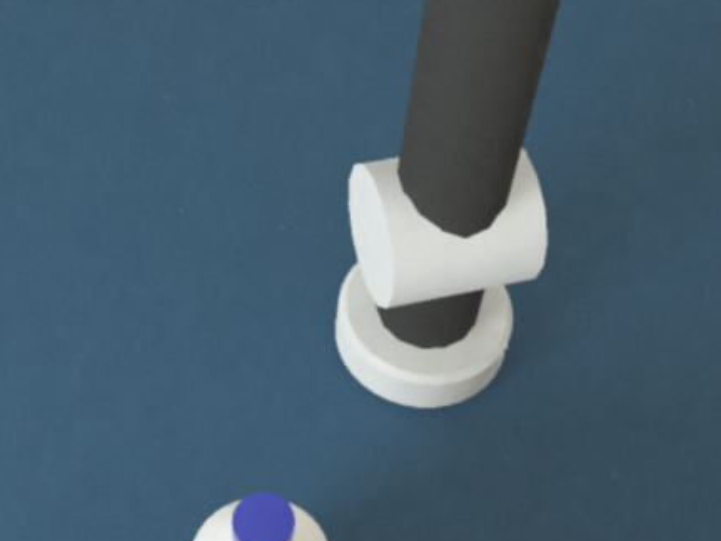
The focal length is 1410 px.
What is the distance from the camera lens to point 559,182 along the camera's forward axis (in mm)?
998

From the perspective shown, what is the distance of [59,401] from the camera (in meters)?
0.86

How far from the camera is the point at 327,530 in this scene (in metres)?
0.83

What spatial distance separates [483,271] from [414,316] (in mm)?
67

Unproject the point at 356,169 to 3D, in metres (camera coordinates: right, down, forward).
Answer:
(-0.002, -0.057, 0.807)

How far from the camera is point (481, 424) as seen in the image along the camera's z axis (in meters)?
0.88

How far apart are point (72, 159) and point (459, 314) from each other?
0.998ft

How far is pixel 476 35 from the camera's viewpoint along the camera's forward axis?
2.150 ft

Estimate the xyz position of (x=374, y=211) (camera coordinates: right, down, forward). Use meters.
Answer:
(0.008, -0.033, 0.784)

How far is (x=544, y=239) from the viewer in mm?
789

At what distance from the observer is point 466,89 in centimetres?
68.3

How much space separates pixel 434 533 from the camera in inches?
32.67

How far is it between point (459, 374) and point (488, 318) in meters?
0.05

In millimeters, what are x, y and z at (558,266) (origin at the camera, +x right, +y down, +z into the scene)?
(134, -3, 954)

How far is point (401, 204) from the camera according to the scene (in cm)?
76.8

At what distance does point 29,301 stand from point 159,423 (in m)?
0.12
